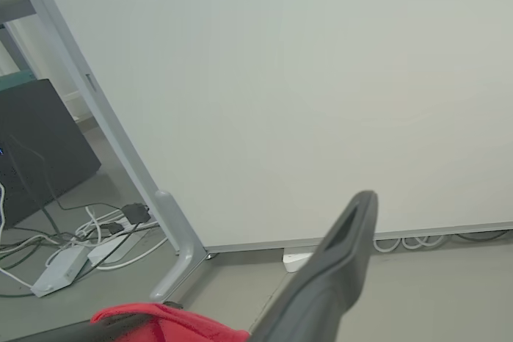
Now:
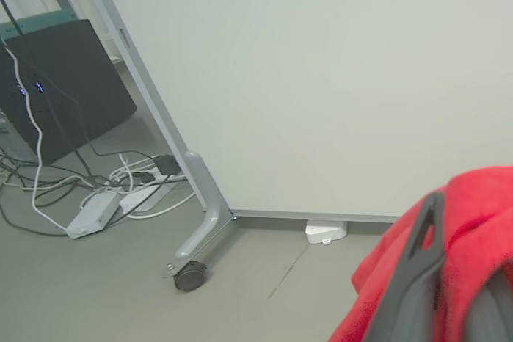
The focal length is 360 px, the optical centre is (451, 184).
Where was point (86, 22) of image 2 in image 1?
[46, 81]
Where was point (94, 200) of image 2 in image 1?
[60, 256]
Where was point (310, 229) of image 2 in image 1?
[288, 257]
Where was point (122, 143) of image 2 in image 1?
[88, 197]
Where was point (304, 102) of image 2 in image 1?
[272, 129]
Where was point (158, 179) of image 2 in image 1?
[127, 228]
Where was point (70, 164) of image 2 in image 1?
[35, 224]
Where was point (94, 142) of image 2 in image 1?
[60, 199]
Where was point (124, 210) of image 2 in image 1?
[92, 262]
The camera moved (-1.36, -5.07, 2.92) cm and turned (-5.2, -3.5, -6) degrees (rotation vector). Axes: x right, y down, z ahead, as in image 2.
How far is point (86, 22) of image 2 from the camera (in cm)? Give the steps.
Match in image 1: (46, 81)
Lens distortion: too large to triangulate
Depth ≈ 141.7 cm
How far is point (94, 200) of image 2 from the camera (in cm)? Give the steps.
Match in image 1: (60, 256)
Lens distortion: too large to triangulate
Depth ≈ 105.4 cm
